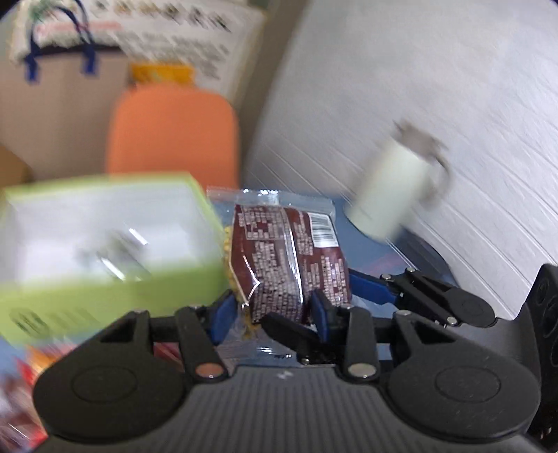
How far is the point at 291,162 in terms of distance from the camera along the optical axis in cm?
96.1

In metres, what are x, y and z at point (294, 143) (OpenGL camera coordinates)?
(0.024, 0.331, -0.931)

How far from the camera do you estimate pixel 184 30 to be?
650 mm

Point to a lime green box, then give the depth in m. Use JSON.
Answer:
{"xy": [105, 240], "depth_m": 0.309}

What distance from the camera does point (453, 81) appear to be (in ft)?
1.487

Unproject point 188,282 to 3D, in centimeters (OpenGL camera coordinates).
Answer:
(-9.6, -4.8, -23.5)

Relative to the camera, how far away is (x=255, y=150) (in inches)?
45.15

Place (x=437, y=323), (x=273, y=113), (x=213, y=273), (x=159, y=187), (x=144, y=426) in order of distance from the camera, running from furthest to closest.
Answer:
(x=273, y=113) > (x=159, y=187) > (x=213, y=273) > (x=437, y=323) > (x=144, y=426)

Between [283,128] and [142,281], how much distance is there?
35.62 inches

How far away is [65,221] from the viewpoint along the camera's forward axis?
252mm

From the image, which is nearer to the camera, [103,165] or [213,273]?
[213,273]

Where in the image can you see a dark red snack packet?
(289, 254)

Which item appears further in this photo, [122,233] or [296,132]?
[296,132]

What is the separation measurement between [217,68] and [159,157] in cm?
50.4

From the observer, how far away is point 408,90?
1.827 ft

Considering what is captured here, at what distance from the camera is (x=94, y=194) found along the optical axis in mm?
263

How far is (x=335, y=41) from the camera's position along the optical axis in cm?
70.7

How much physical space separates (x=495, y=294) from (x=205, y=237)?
608mm

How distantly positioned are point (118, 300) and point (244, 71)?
39.31 inches

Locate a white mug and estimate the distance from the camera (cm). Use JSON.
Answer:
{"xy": [394, 188], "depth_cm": 51.1}
